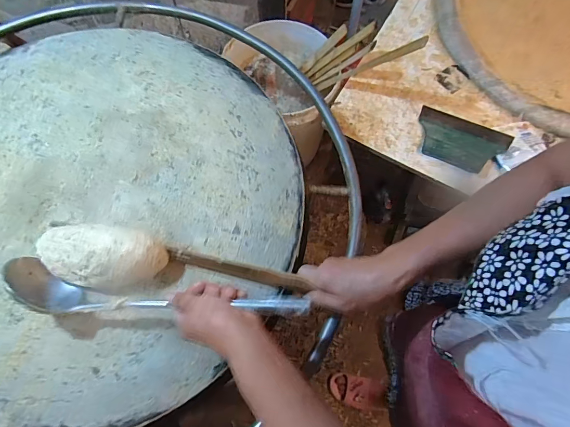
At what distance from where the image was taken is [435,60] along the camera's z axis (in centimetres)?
86.5

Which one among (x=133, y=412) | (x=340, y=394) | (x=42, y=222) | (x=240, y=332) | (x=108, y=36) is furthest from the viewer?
(x=340, y=394)

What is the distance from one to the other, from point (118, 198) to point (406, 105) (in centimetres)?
63.2

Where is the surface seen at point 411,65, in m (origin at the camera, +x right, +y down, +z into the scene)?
(0.297, -0.350, 0.862)

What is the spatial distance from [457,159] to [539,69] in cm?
31.5

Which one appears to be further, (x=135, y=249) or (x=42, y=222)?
(x=42, y=222)

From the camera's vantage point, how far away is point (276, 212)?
0.54 m

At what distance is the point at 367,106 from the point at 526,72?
1.216 feet

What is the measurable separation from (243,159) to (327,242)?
652 millimetres

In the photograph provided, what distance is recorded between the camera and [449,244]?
0.42 meters

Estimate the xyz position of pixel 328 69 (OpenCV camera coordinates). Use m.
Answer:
(0.102, -0.340, 0.861)

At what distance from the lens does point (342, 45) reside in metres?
0.83

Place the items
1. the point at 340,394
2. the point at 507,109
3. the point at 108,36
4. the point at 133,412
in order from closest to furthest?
the point at 133,412 → the point at 108,36 → the point at 507,109 → the point at 340,394

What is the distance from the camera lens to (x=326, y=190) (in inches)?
22.84

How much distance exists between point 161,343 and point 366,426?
0.99m

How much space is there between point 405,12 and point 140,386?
3.232 feet

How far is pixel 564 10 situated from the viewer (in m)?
0.88

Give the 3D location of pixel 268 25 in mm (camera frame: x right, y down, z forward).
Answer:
(-41, -461, 896)

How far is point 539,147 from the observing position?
29.92 inches

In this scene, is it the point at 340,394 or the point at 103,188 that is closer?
the point at 103,188

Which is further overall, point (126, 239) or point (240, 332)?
point (126, 239)

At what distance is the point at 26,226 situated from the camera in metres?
0.52

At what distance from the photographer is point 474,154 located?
76.3 cm
